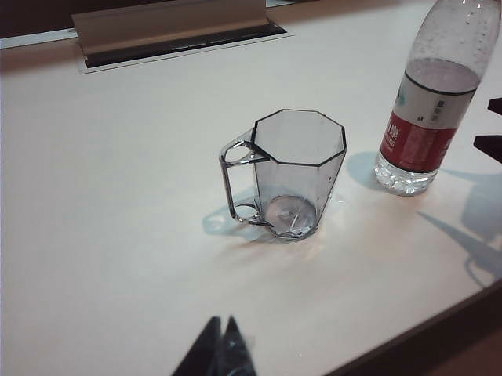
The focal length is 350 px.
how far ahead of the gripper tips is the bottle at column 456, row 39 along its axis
23.9 cm.
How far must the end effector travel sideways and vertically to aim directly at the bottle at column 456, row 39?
16.2 cm right / 4.6 cm up.
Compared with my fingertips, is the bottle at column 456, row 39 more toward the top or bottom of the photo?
Top.
